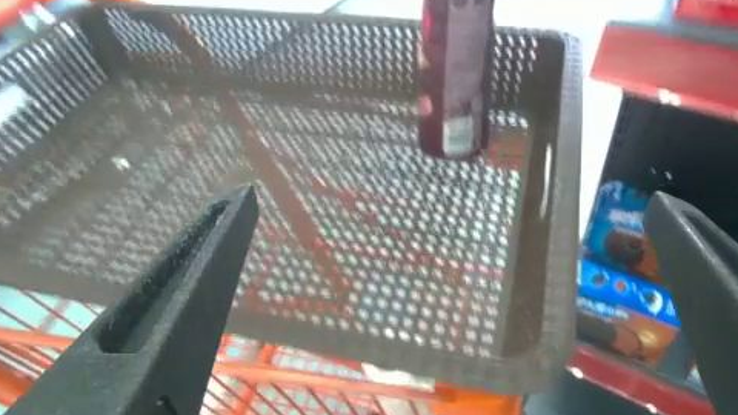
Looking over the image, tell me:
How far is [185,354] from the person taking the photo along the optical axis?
8.9 cm

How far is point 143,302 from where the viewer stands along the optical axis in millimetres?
91

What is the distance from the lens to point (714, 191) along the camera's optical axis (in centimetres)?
52.1

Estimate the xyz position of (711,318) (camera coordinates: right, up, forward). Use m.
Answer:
(0.066, -0.022, 0.092)

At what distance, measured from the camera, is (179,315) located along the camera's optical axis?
0.281 ft

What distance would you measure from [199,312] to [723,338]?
0.321 ft

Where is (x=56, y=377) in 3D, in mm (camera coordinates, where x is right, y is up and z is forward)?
(-45, -25, 75)

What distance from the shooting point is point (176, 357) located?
3.31 inches

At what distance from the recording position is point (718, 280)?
0.089 meters

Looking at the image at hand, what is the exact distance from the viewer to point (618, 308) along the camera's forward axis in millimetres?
462

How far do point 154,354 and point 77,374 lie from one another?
0.034ft

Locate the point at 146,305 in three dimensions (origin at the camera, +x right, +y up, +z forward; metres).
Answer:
(-0.039, -0.017, 0.091)

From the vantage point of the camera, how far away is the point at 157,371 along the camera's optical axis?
0.077m

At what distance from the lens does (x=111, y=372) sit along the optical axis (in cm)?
7.5
